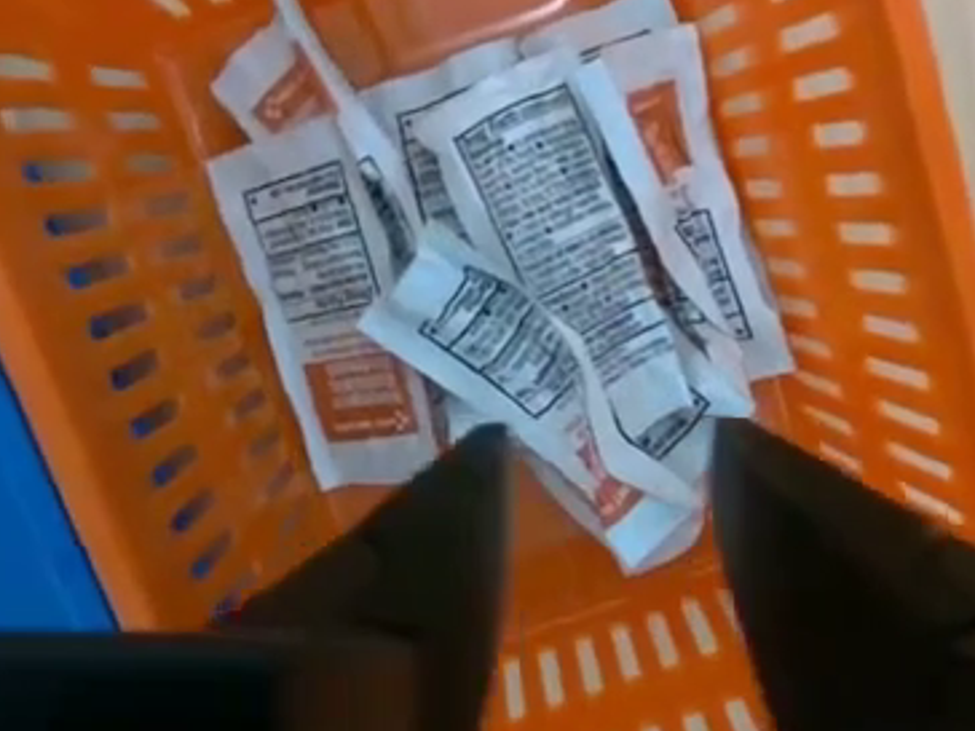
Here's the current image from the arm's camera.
Operator: What's the straight-line gap from fingertip to the orange basket at (922, 277)? No need to be exact.
Robot: The fingertips are 2 in from the orange basket at (922, 277).
